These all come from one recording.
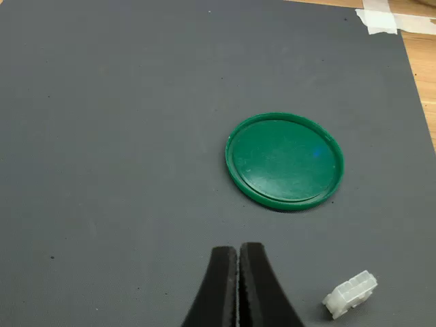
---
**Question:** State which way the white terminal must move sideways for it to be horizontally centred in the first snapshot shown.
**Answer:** left

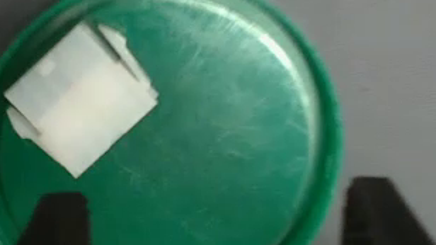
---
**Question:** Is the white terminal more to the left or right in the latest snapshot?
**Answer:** left

